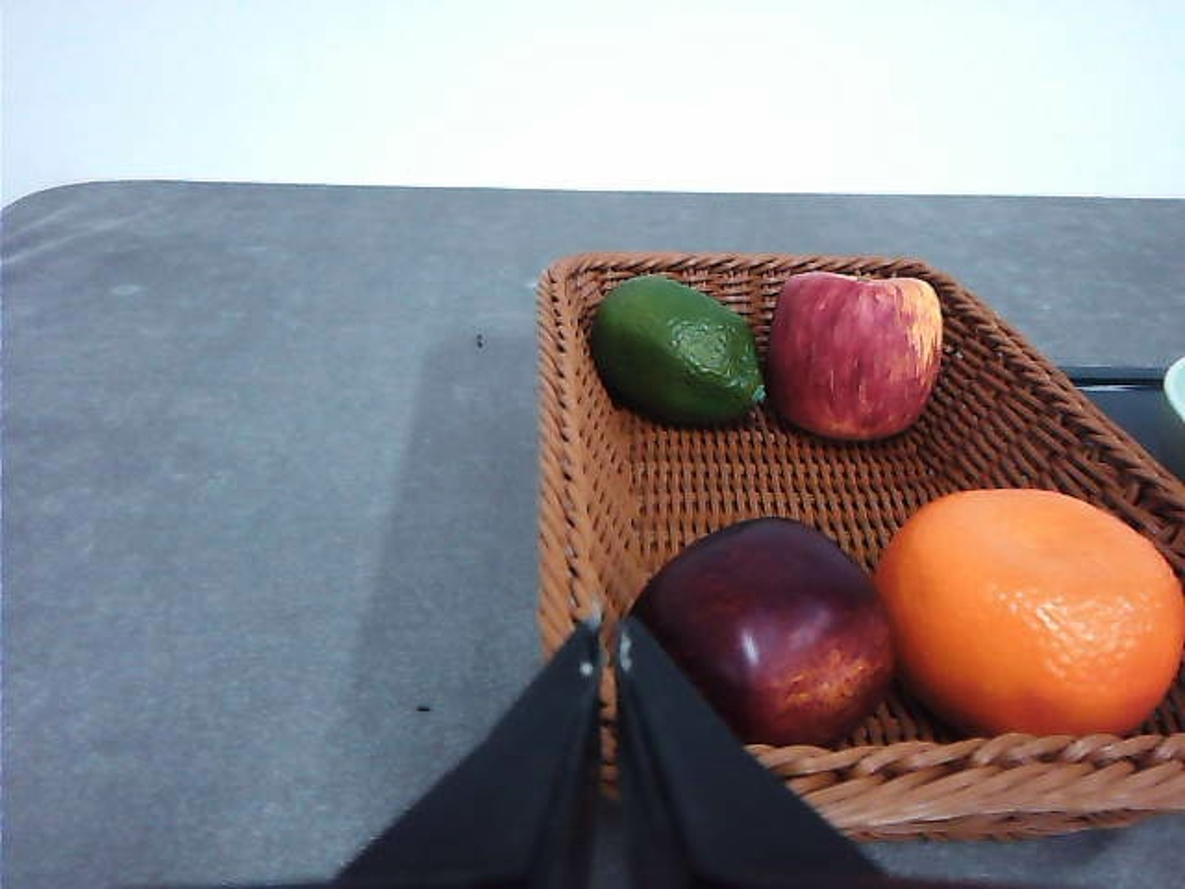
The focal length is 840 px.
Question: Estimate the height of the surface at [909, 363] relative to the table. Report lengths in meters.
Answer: It's 0.059 m up.

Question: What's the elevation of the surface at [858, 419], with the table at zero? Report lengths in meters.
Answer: Its height is 0.036 m.

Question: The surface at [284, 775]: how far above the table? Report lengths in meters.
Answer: Its height is 0.000 m.

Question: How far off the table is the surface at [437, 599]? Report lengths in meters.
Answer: Its height is 0.000 m.

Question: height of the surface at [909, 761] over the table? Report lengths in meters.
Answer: Its height is 0.068 m.

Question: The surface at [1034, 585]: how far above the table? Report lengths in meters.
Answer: Its height is 0.070 m.

